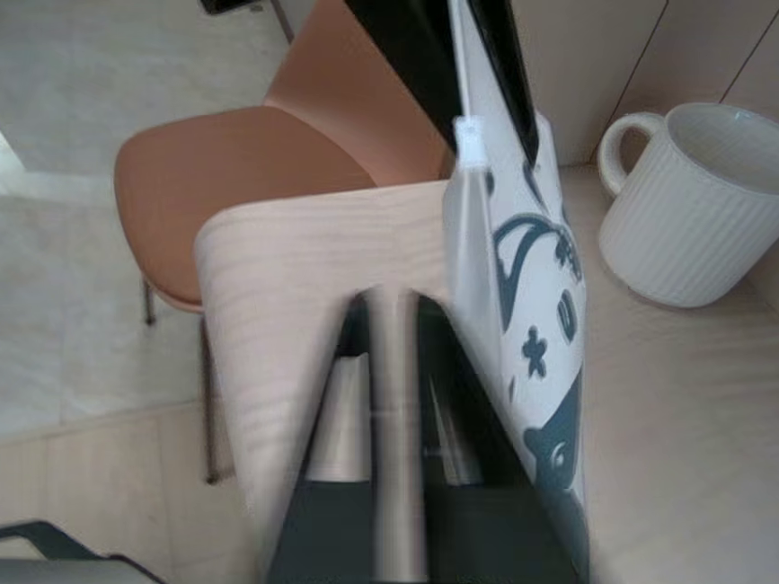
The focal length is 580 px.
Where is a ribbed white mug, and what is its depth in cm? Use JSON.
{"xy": [689, 182], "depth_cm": 31.2}
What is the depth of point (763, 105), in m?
0.36
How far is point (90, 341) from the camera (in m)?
1.24
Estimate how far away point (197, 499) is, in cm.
103.2
